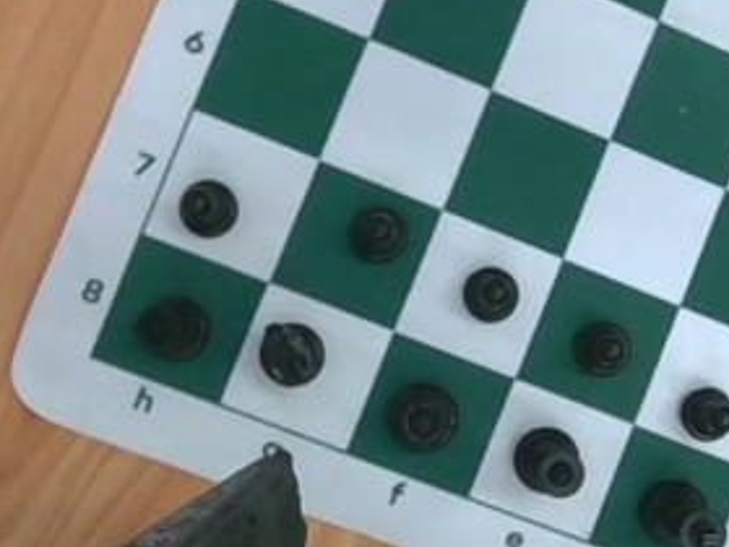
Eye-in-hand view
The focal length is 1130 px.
estimated depth of pixel [639, 37] ... 32 centimetres
range pixel [251, 168] to pixel [615, 431] ... 13 centimetres
pixel [272, 196] depth value ... 33 centimetres
pixel [321, 42] camera depth ... 33 centimetres
range to pixel [615, 431] ... 32 centimetres
true distance pixel [639, 37] to pixel [272, 196] ... 11 centimetres
depth to pixel [287, 191] ... 33 centimetres
